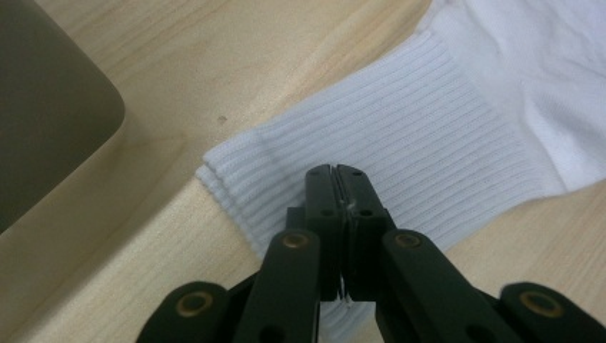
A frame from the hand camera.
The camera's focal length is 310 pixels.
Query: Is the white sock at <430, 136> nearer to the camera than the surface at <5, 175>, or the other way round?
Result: Closer: the surface at <5, 175>
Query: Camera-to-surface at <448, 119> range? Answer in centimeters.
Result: 11.9cm from the camera.
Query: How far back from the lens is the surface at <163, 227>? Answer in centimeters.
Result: Somewhere near 10.8cm.
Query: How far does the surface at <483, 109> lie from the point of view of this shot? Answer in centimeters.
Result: The camera is 12.2cm from the surface at <483, 109>.
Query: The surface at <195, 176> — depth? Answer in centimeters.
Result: About 11.2cm.
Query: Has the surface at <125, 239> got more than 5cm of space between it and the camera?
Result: yes
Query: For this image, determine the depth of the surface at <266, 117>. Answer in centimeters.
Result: I'd estimate 11.7cm.
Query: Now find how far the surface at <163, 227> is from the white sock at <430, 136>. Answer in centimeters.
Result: About 10.3cm, straight-line.
